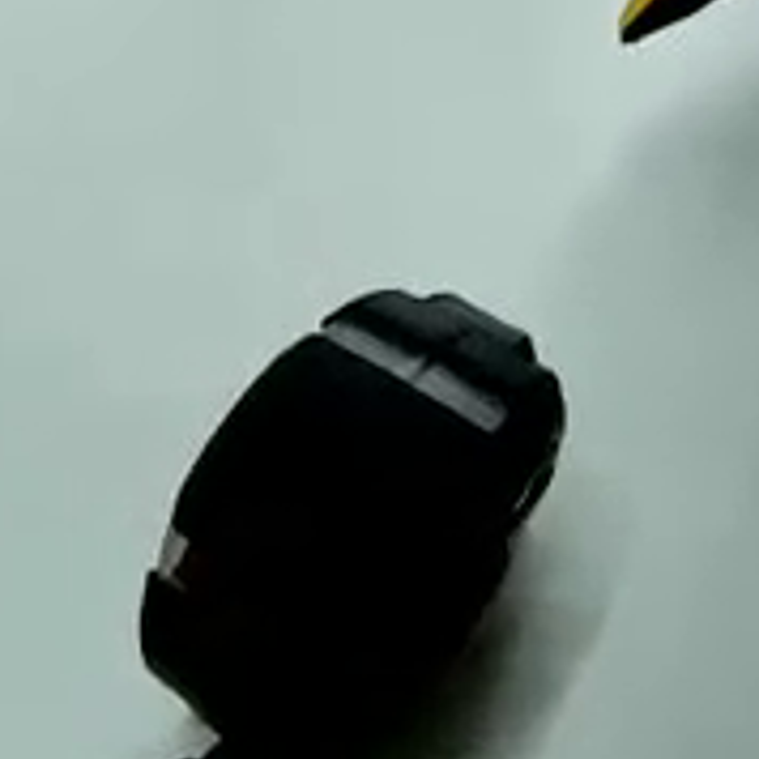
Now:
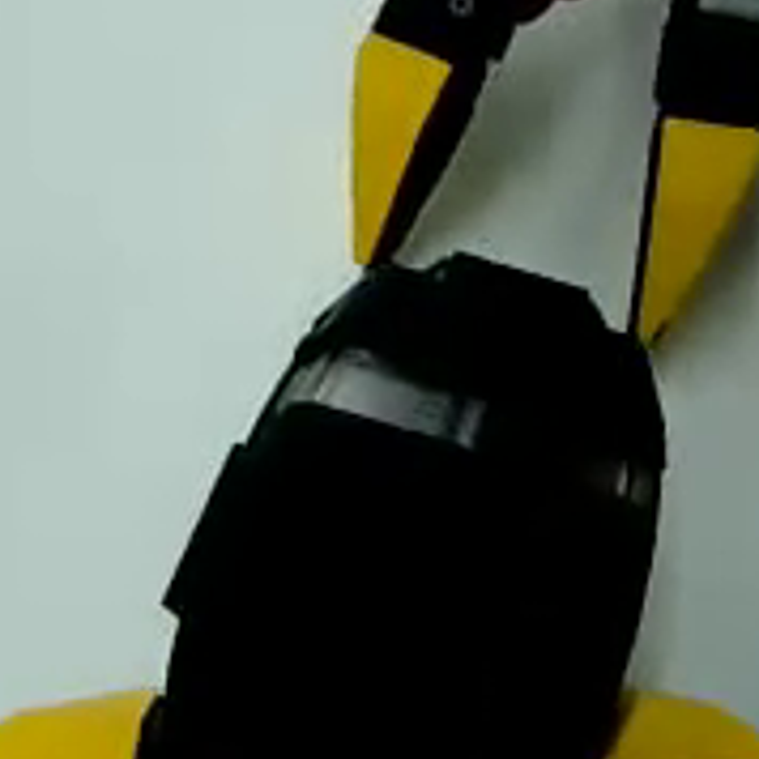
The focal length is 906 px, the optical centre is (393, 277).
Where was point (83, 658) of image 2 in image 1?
[119, 552]
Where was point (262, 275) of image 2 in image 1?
hidden
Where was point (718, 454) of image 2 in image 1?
[661, 530]
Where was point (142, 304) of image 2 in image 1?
[239, 318]
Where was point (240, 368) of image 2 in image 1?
hidden
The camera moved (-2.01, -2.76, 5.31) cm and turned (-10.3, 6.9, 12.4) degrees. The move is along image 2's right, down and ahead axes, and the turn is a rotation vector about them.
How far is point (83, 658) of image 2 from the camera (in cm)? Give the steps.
In image 1: (119, 552)
Lens distortion: too large to triangulate
Estimated depth ≈ 15.5 cm
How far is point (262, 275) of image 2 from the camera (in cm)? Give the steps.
In image 1: hidden, so can't triangulate
Estimated depth ≈ 20.7 cm
